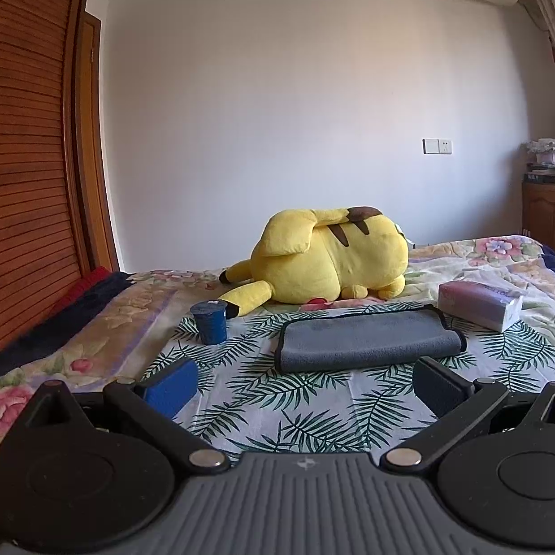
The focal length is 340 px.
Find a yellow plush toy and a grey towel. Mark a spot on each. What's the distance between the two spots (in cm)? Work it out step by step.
Yellow plush toy: pixel (330, 254), depth ~ 77.2 cm
Grey towel: pixel (350, 341), depth ~ 52.1 cm
Difference across the image ~ 15.9 cm
Depth difference = 77.2 - 52.1 = 25.1 cm
Straight-line distance = sqrt(difference across the image**2 + depth difference**2) = sqrt(15.9**2 + 25.1**2) = 29.7 cm
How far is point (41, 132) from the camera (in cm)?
59.0
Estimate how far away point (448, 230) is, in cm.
177.6
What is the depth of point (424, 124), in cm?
159.8
